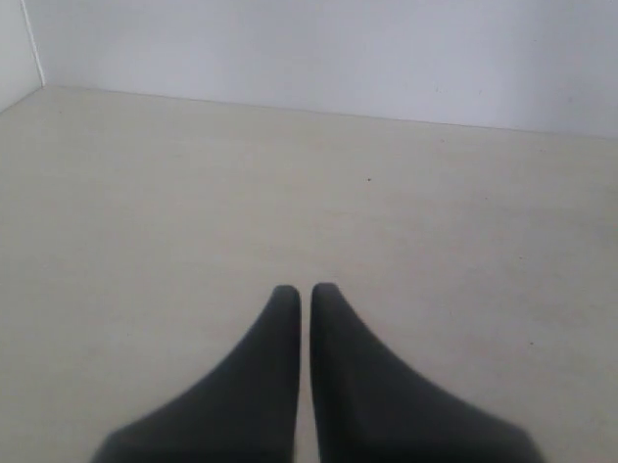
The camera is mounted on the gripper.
(1) What's the depth to point (363, 394)?
A. 69 mm
B. 45 mm
C. 107 mm
Solution: A
(2) camera to point (520, 322) distance pls
A. 174 mm
B. 374 mm
C. 81 mm
Solution: B
(3) Measure how far point (477, 51) and point (356, 366) are from each other.
A. 589 mm
B. 293 mm
Solution: A
